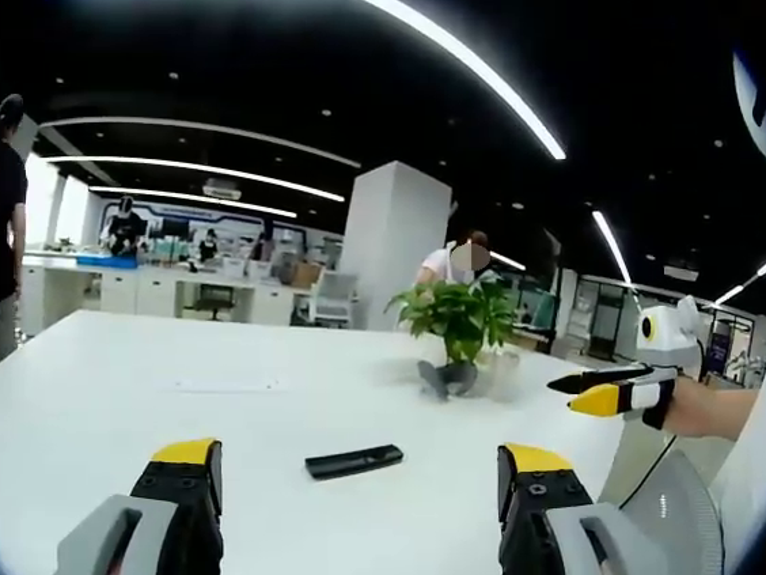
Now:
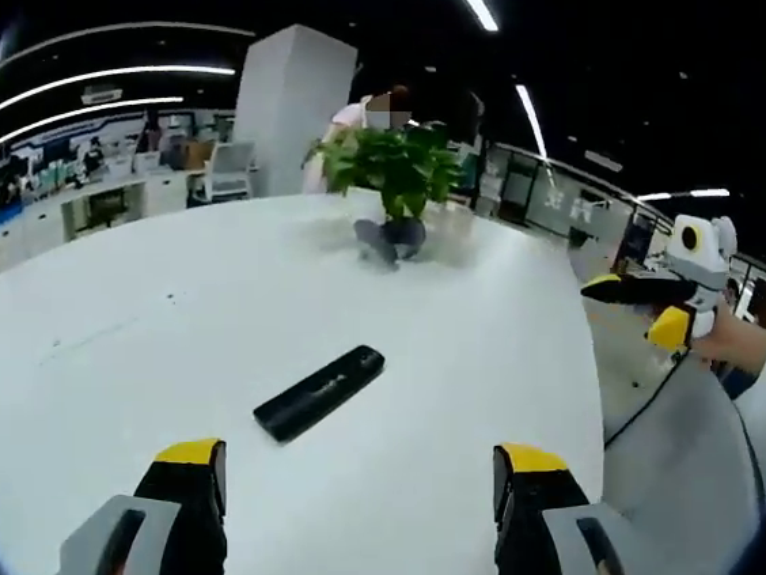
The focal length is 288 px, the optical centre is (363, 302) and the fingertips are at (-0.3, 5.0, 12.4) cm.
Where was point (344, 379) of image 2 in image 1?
[371, 460]
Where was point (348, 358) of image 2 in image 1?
[378, 449]
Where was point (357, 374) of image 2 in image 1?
[382, 459]
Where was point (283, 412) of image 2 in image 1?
[324, 465]
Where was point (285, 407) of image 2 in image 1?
[327, 463]
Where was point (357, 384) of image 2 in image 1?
[380, 464]
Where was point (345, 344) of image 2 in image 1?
[382, 443]
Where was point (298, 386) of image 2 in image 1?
[339, 455]
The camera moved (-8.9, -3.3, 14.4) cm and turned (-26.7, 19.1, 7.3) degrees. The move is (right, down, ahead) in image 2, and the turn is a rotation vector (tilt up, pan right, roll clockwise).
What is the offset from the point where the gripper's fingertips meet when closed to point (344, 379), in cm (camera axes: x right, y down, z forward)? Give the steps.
Same point in image 1: (371, 460)
Lens distortion: too large to triangulate
Estimated depth: about 27.8 cm
Right of the camera: about -2.0 cm
Down from the camera: about 7.6 cm
Offset = (right, down, depth) - fingertips = (-2.0, 7.6, 27.8) - (-0.3, 5.0, 12.4) = (-1.7, 2.6, 15.4) cm
Between the fingers? no
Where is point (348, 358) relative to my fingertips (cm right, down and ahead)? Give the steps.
Same point in image 1: (378, 449)
Lens distortion: too large to triangulate
Estimated depth: about 30.6 cm
Right of the camera = (x - centre x) * depth / focal length = (348 - 363) * 30.6 / 288 = -1.6 cm
Down from the camera = (y - centre y) * depth / focal length = (358 - 302) * 30.6 / 288 = 6.0 cm
Offset = (right, down, depth) - fingertips = (-1.6, 6.0, 30.6) - (-0.3, 5.0, 12.4) = (-1.3, 1.0, 18.2) cm
Between the fingers? no
